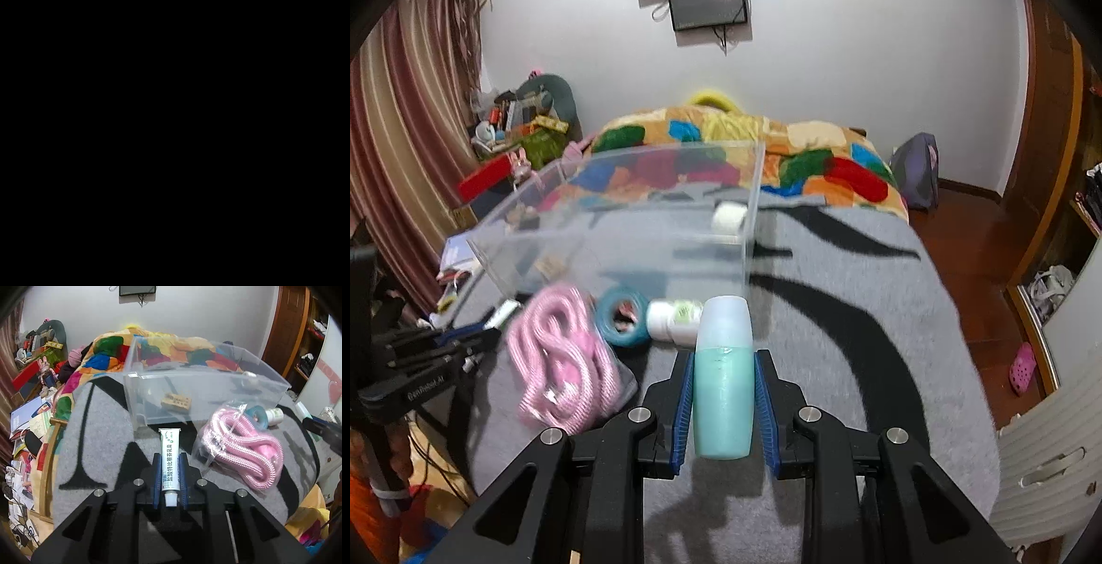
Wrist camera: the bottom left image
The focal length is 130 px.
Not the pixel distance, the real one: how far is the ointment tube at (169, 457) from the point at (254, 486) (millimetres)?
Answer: 100 millimetres
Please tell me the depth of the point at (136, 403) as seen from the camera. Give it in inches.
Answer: 5.1 inches
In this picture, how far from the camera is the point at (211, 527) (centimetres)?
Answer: 4.2 centimetres
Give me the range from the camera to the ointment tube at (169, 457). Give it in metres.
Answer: 0.120 metres
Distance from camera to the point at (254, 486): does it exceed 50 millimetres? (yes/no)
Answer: Yes
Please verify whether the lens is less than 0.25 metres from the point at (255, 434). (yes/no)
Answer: Yes
